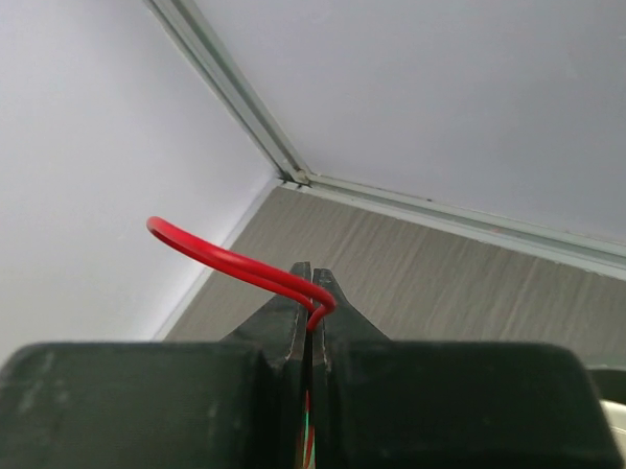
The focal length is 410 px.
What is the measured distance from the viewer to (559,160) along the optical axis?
29.5 cm

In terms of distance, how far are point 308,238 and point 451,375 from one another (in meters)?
0.42

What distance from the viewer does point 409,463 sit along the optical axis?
0.03m

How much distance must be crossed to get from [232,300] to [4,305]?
21.2 cm

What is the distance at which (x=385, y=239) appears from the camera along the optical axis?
0.40 metres

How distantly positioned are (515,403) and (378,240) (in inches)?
14.98

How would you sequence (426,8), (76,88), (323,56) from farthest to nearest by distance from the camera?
(76,88), (323,56), (426,8)

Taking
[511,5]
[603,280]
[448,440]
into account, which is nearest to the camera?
[448,440]

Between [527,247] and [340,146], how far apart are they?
22.1cm

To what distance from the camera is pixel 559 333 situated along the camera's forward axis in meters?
0.29

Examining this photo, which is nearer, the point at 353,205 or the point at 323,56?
the point at 323,56

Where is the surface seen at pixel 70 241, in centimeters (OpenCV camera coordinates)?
(-24.2, 0.7, 40.9)

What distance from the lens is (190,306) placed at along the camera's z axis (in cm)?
48.0

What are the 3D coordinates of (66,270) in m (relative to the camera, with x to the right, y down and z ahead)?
(-0.249, 0.036, 0.413)

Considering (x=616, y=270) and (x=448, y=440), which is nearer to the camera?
(x=448, y=440)

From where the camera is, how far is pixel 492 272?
0.34 meters

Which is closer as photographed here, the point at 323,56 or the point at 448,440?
the point at 448,440

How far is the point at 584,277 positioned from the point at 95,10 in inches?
18.79

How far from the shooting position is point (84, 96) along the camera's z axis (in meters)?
0.39

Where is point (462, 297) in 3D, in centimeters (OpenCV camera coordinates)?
(12.3, 5.2, 33.5)

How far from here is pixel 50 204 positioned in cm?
38.9

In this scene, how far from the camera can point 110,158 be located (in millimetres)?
418

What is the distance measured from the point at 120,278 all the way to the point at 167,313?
76 mm
